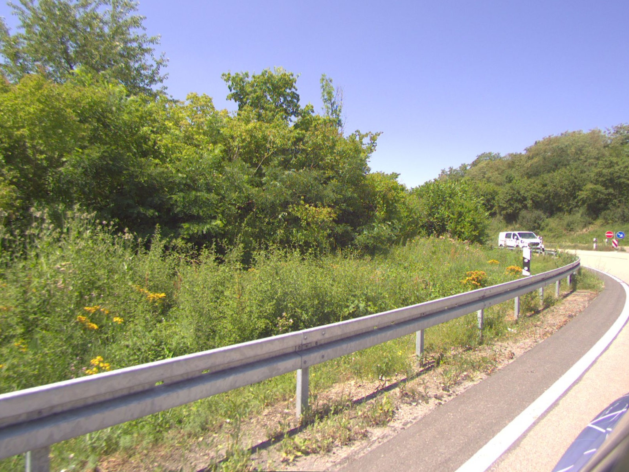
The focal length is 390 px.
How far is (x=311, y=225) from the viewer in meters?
14.0

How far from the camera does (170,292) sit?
21.1 feet

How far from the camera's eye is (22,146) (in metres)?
8.85

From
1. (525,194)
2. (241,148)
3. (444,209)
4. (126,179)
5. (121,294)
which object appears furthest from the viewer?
(525,194)

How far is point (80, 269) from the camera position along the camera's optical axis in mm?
4860

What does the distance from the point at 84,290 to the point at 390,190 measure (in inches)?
722

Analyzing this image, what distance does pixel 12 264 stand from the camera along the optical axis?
410 cm

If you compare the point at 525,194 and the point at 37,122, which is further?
the point at 525,194

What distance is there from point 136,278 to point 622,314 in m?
8.84

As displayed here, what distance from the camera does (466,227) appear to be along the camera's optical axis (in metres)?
27.7

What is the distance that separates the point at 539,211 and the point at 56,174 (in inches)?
3115

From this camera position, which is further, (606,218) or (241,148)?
(606,218)

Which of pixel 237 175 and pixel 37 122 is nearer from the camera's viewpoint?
pixel 37 122

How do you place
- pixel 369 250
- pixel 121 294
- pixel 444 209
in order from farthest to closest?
pixel 444 209 → pixel 369 250 → pixel 121 294

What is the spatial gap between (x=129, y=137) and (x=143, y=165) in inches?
47.4

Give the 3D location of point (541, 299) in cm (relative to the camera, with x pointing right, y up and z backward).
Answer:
(513, -140, -928)

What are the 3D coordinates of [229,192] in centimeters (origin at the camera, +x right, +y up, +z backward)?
(-231, 114, -1040)

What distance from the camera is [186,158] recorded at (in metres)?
10.6

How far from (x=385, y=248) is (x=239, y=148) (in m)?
10.6

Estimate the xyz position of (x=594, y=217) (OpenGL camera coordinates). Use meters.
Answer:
(43.02, 2.71, -63.49)

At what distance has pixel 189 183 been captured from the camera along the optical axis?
10.5 m

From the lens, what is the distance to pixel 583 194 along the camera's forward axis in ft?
209

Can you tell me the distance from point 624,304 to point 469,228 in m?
18.7
